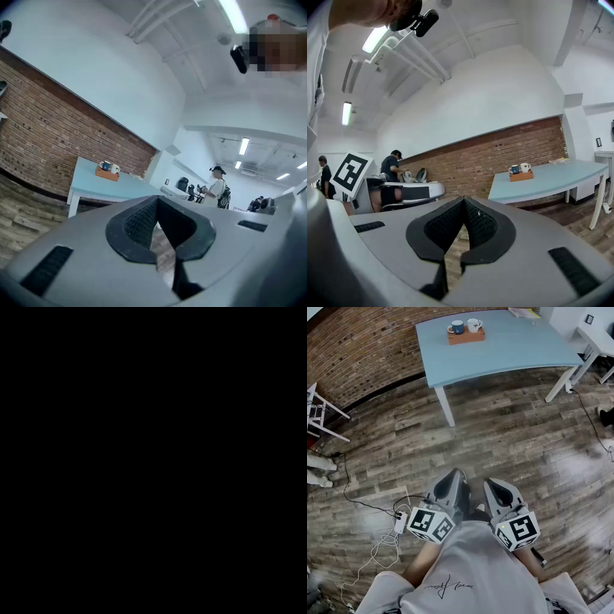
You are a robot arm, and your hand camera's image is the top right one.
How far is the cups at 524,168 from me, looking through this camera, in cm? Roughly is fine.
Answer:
around 79 cm
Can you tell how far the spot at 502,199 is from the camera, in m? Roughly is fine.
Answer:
around 0.61 m
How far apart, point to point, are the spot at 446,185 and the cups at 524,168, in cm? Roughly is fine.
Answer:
around 144 cm
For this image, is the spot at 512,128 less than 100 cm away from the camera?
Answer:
no
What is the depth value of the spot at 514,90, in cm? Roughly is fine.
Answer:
around 106 cm
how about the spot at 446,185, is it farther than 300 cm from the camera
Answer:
no
